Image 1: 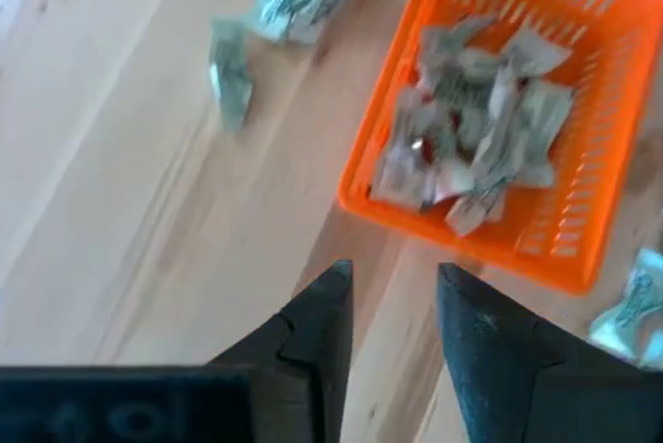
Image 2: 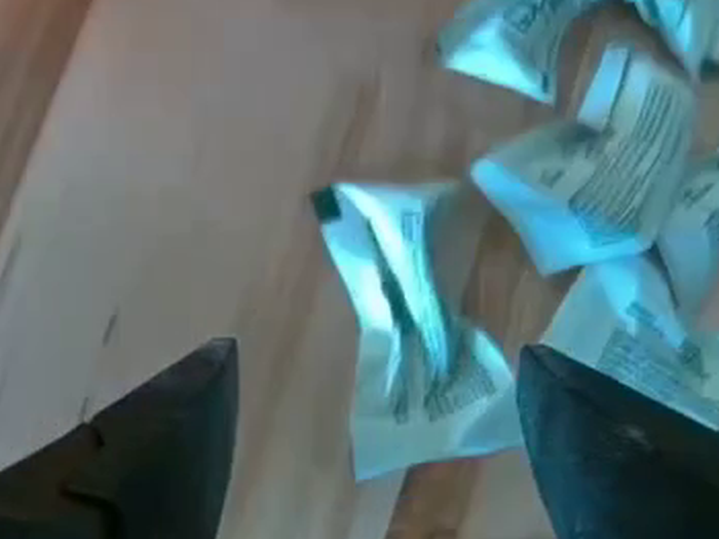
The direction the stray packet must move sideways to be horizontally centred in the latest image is left.
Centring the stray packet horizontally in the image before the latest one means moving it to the right.
